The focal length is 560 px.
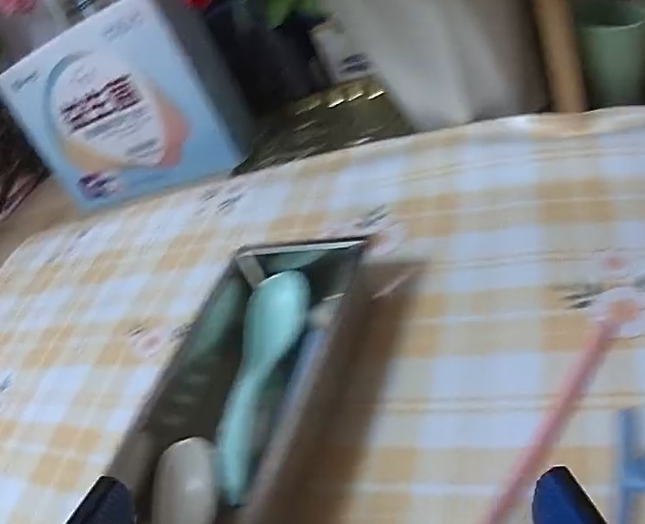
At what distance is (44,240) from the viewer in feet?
2.172

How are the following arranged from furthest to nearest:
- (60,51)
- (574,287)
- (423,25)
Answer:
(60,51) > (423,25) > (574,287)

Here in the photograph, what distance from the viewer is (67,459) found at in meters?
0.331

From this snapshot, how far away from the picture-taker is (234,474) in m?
0.260

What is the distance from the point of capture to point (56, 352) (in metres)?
0.441

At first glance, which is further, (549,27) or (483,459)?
(549,27)

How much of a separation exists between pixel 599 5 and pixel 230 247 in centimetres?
37.6

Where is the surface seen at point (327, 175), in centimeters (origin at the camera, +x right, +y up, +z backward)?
(0.5, 7.6, -48.8)

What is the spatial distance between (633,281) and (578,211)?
73 millimetres

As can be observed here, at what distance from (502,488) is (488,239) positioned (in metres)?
0.173

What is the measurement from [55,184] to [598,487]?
98.5 cm

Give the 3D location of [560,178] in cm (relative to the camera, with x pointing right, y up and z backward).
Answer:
(16.5, 6.2, -36.9)

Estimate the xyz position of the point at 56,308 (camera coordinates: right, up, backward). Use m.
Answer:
(-0.258, -0.039, -0.504)

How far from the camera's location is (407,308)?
1.074 ft

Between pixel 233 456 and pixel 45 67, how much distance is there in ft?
1.822

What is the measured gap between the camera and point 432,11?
1.257 feet

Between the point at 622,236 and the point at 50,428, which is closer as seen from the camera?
the point at 622,236

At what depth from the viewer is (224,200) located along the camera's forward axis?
0.531 metres

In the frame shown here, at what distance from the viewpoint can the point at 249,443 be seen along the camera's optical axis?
27.2 cm

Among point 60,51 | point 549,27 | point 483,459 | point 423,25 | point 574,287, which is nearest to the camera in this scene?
point 483,459

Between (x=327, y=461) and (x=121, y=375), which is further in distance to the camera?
(x=121, y=375)

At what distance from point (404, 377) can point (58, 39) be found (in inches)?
21.80

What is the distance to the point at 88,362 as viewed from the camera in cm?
40.8
